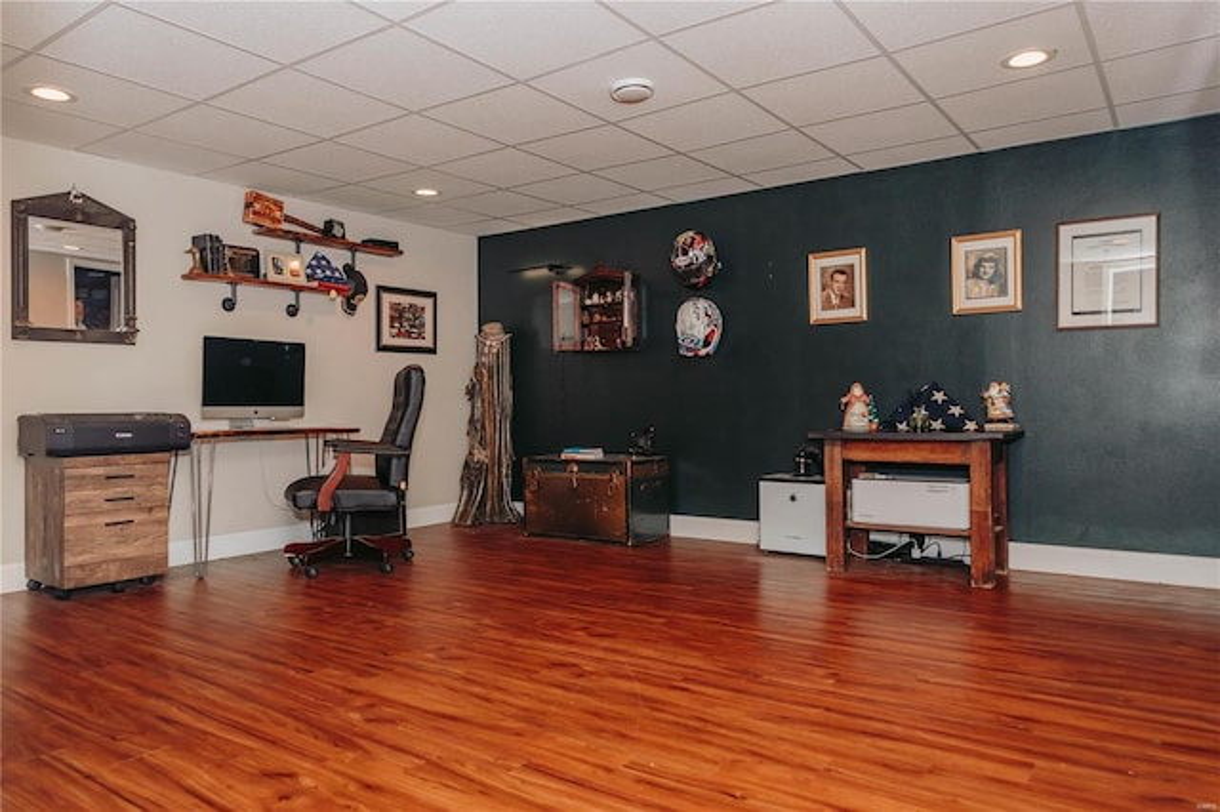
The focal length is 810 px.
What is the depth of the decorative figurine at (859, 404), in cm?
508.2
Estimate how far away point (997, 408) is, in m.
4.871
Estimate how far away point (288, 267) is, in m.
5.820
